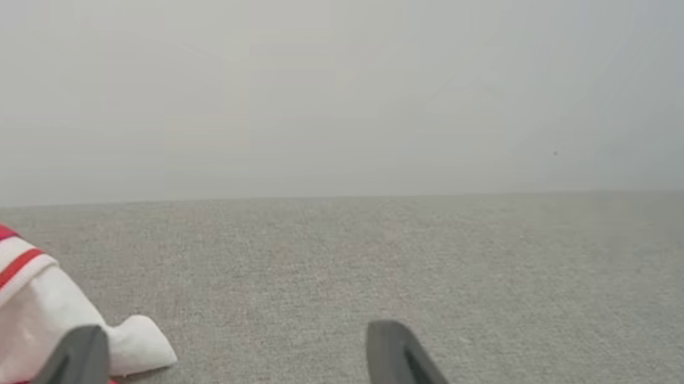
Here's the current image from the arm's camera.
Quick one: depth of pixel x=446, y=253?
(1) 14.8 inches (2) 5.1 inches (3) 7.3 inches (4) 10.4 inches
1

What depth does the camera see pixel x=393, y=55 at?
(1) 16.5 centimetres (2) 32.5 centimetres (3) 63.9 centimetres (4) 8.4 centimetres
3

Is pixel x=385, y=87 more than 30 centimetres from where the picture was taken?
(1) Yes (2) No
1

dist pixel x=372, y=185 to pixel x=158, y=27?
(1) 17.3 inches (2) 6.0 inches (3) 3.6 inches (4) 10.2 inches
4

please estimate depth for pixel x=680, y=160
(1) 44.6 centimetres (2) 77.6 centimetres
2

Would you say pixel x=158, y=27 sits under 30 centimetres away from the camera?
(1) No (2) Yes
1

